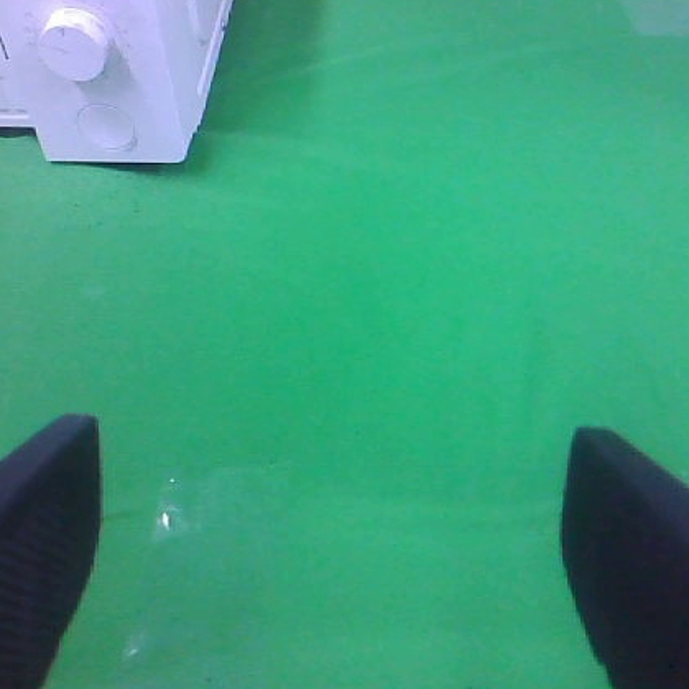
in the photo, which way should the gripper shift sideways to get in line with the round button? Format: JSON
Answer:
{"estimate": "left"}
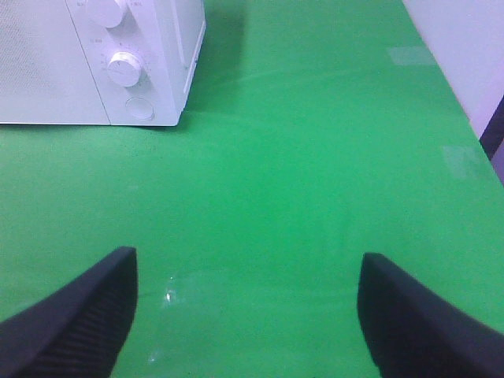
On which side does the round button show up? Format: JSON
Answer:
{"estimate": "left"}
